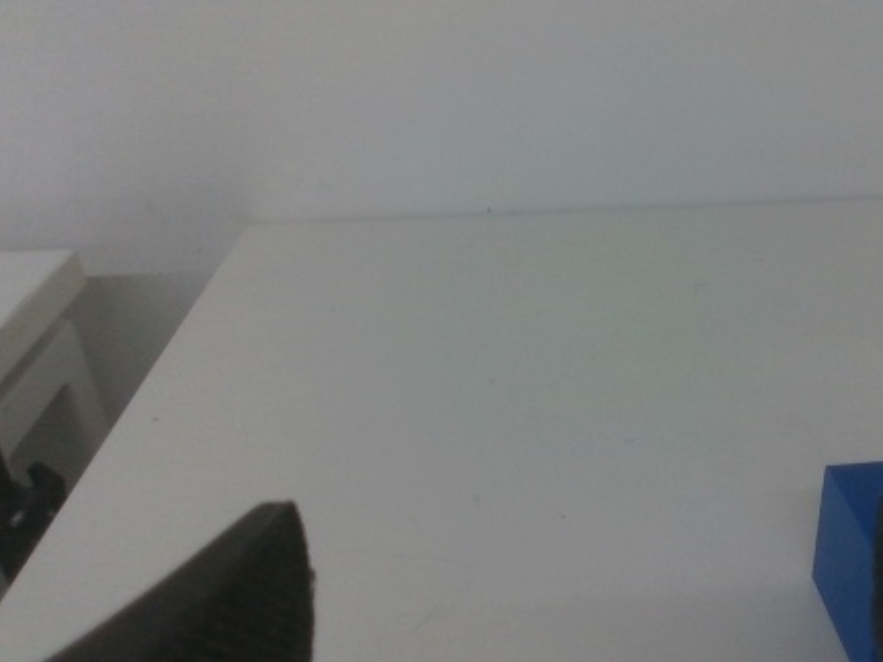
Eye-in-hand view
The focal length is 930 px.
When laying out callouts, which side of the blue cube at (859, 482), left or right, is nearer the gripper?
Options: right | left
left

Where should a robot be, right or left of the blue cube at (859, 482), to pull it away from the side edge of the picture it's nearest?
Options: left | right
left

